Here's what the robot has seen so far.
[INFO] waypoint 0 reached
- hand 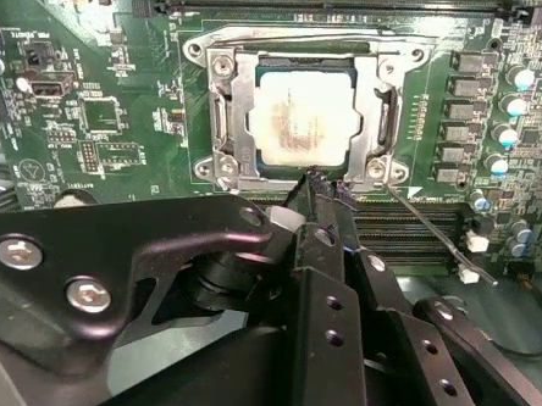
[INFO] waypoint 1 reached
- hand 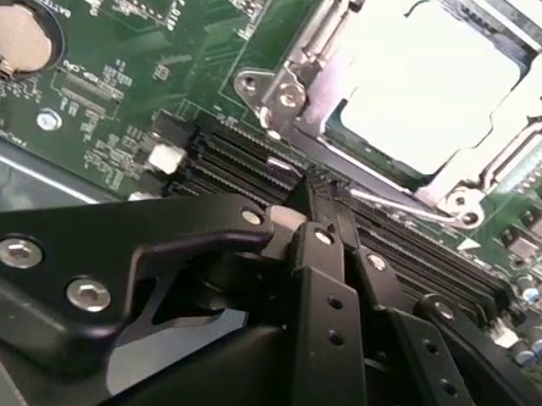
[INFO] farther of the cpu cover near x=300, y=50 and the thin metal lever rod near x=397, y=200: thin metal lever rod
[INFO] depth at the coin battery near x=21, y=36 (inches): 5.8
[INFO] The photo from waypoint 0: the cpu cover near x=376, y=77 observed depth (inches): 8.2
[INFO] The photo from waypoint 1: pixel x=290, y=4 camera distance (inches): 5.6
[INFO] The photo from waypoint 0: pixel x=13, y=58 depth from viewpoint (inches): 8.4
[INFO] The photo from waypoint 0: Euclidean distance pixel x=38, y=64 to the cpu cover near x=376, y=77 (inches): 5.7
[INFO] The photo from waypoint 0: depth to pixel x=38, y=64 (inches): 8.4
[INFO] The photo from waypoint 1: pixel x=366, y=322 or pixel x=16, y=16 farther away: pixel x=16, y=16
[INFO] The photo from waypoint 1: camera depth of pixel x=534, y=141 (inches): 6.1
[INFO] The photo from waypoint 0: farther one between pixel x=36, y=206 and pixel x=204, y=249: pixel x=36, y=206
